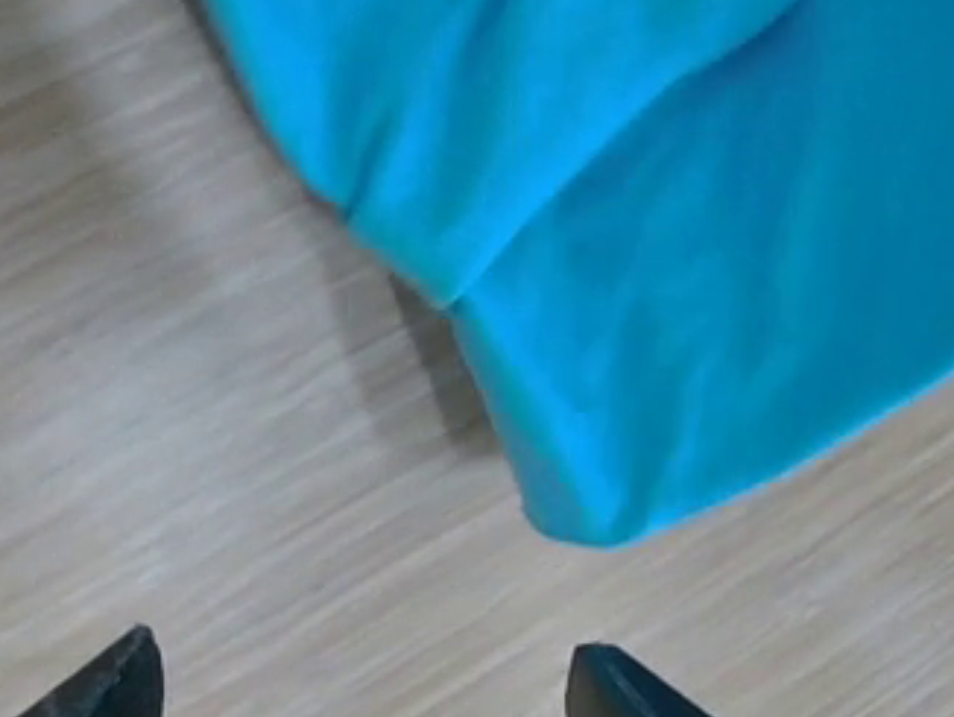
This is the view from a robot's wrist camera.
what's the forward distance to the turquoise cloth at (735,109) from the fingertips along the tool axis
12.5 cm
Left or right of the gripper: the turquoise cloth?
right
